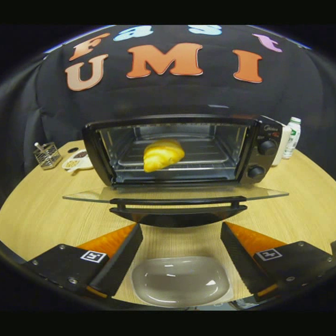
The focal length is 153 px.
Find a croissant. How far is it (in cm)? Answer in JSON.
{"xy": [163, 155], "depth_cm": 27.8}
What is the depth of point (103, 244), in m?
0.097
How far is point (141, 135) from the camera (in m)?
0.492
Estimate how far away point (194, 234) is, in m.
0.237
